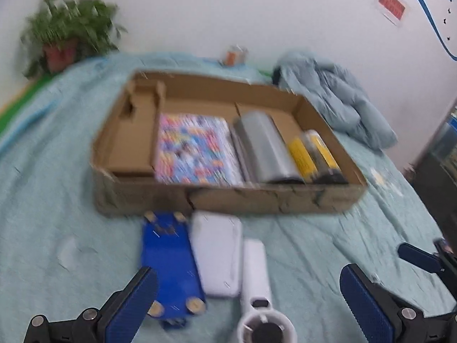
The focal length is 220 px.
checking depth order, the silver can at (266, 147) or the blue toy board at (171, 261) nearer the camera?
Answer: The blue toy board.
checking depth order, the white hair dryer at (259, 315) or the cardboard box at (269, 200) nearer the camera?
Answer: The white hair dryer.
checking depth order, the white case at (217, 254) or the colourful book at (195, 148) nearer the camera?
Answer: The white case.
checking depth order, the crumpled blue jacket at (341, 103) or the yellow jar at (314, 155) nearer the camera?
Answer: The yellow jar.
Would you say the silver can at (266, 147) is wider than 200 mm?
Answer: No.
